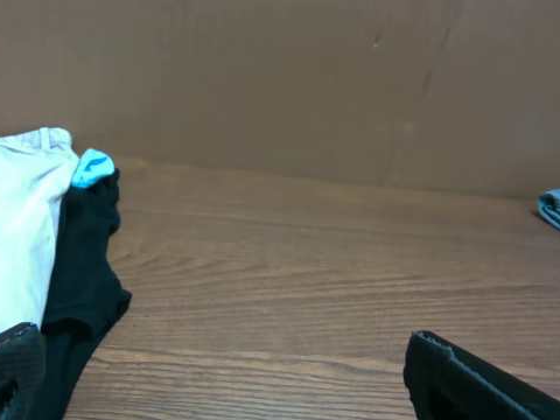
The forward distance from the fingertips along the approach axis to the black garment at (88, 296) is 17.0 centimeters.
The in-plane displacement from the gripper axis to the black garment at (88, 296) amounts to 11.2 centimeters to the left and 12.3 centimeters down.
